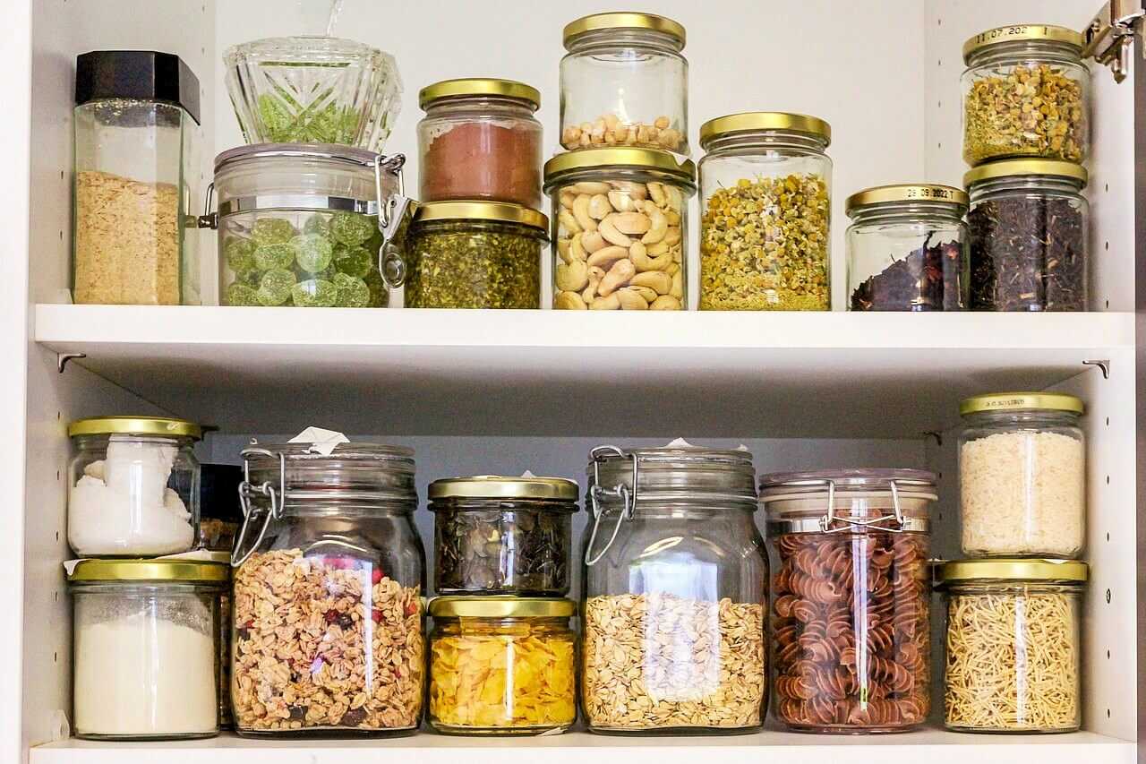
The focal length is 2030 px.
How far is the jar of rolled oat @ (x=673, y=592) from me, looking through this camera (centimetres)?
Roughly 113.3 centimetres
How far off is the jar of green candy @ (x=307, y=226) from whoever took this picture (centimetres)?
Roughly 113.6 centimetres
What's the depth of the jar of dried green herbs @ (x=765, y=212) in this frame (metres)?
Roughly 1.142 metres
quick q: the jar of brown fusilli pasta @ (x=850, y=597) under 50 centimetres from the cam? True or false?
False
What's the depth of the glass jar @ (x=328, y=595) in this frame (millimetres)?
Roughly 1112 millimetres
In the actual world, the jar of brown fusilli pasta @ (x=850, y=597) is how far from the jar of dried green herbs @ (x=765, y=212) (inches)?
Roughly 8.7 inches
